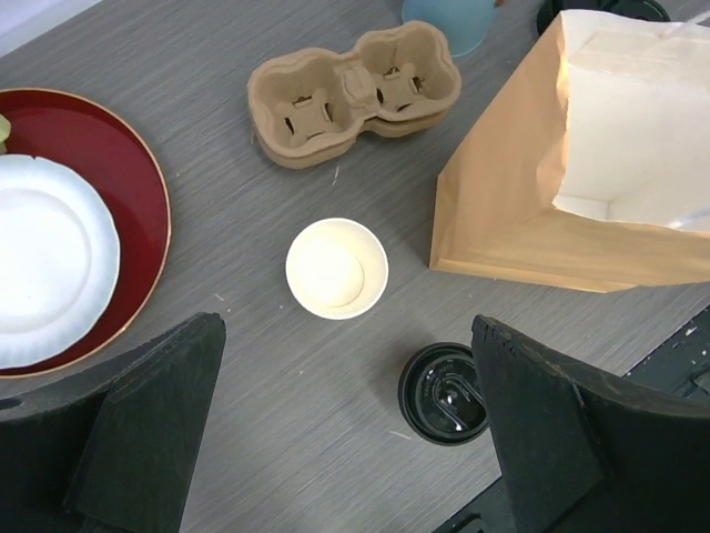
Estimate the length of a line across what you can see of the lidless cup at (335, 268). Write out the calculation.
Physical span ≈ 8.9 cm
Endpoints: (285, 268), (388, 268)
Apparent span = 388 - 285 = 103 px
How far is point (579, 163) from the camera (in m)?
0.425
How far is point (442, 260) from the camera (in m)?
0.438
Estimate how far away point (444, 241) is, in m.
0.433
